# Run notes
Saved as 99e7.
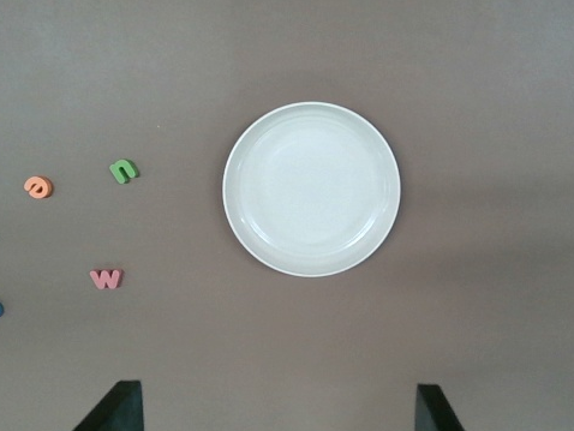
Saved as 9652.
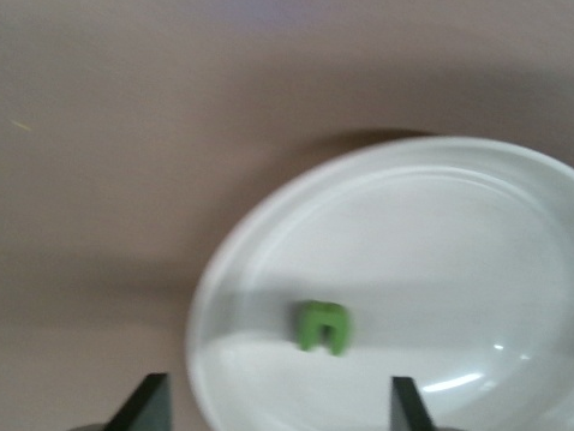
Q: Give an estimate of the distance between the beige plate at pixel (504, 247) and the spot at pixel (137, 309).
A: Approx. 0.167 metres.
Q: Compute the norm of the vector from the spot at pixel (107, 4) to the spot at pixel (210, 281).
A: Approx. 0.106 metres.
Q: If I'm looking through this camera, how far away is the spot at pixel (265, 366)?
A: Approx. 0.220 metres.
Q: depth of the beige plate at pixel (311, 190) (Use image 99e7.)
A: Approx. 0.537 metres.
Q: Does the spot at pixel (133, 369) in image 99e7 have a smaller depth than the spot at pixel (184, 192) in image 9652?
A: No.
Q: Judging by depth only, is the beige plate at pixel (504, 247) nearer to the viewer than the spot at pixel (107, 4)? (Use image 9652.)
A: No.
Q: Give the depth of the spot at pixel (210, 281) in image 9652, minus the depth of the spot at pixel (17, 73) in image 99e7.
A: -0.346 metres.
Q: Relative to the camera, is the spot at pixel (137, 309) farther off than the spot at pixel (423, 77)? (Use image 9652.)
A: Yes.
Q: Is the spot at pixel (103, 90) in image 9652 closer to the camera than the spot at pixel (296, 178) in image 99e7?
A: Yes.
